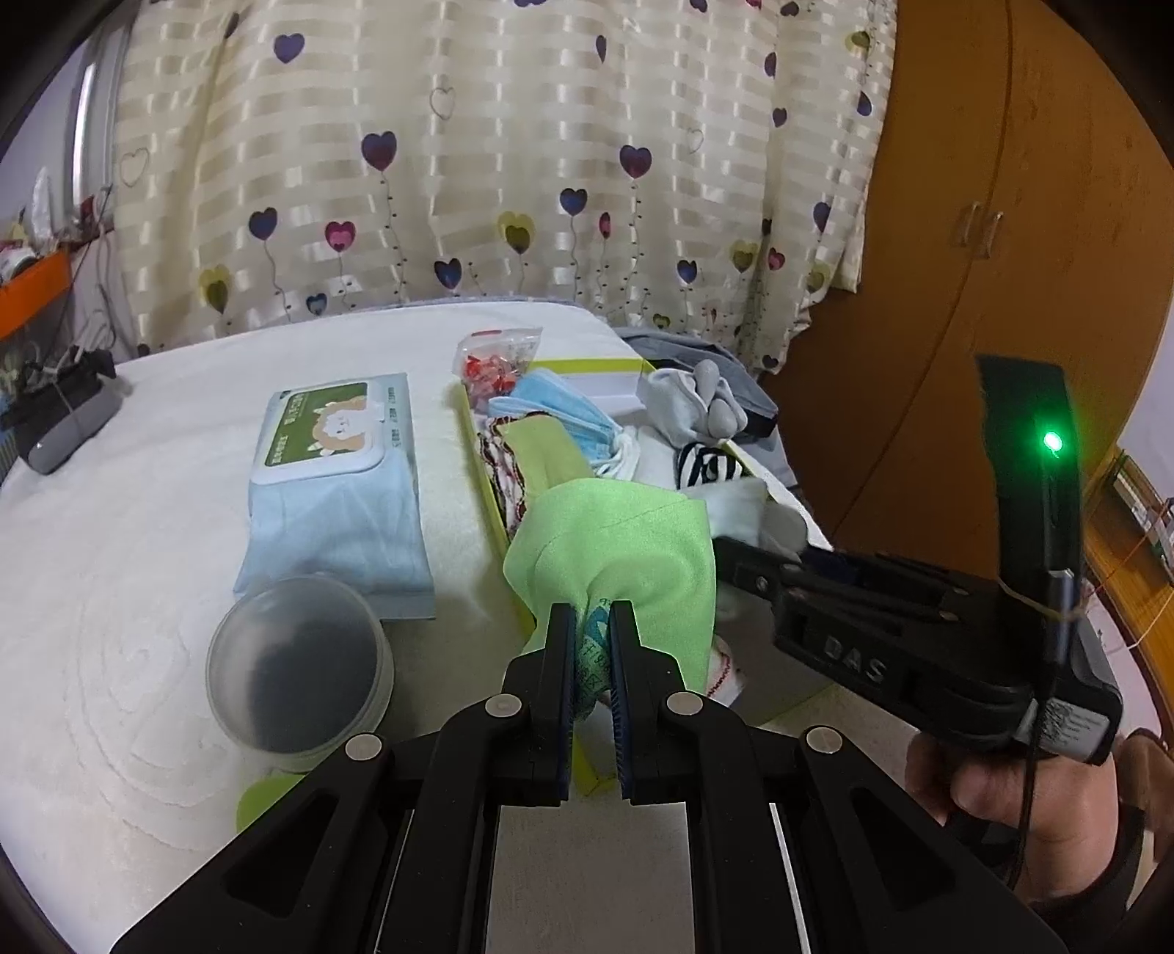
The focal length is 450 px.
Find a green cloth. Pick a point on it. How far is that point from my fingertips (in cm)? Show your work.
Where the fingertips would meet: pixel (585, 616), depth ≈ 13.1 cm
Green cloth: pixel (593, 541), depth ≈ 14.3 cm
Ahead = object depth − fingertip depth = 14.3 − 13.1 = 1.2 cm
Right of the fingertips ≈ 0.3 cm
Down from the fingertips ≈ -2.1 cm
Straight-line distance = √(ahead² + right² + down²) = √(1.2² + 0.3² + (-2.1)²) = 2.4 cm
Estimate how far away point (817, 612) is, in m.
0.108
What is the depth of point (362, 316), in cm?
43.2
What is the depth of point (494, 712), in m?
0.075
